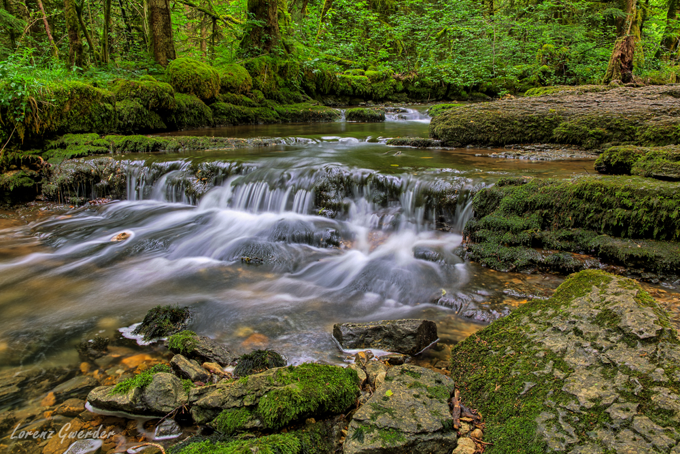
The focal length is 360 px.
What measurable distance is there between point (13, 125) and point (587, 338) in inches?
377

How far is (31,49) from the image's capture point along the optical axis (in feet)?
25.3

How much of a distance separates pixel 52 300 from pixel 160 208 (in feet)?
9.87

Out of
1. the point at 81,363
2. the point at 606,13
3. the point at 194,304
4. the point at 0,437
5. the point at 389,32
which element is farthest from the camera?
the point at 389,32

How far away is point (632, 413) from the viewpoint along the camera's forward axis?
1.59 metres

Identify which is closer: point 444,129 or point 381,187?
point 381,187

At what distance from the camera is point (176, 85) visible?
38.7 ft

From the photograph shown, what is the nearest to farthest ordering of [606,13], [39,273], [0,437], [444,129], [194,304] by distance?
[0,437], [194,304], [39,273], [444,129], [606,13]

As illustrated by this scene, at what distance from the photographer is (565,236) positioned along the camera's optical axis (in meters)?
4.25

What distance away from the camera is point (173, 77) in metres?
11.8

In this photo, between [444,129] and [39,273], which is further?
[444,129]

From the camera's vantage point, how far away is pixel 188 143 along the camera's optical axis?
29.5ft

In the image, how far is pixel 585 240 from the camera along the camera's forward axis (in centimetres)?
414

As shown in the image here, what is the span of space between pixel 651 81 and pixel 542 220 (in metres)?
9.44

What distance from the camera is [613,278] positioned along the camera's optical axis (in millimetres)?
2334

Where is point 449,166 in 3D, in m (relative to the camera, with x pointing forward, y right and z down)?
(6.50, 1.95, -1.09)

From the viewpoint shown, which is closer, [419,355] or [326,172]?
[419,355]

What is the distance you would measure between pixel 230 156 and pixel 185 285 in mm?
4084

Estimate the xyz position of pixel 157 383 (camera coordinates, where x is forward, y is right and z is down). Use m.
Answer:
(2.32, -1.16, 1.00)

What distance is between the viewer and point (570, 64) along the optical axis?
52.8ft

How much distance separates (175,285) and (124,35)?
13.9m

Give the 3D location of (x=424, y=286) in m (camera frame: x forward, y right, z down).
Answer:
(4.19, 0.97, 0.68)

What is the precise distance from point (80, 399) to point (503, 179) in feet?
16.7
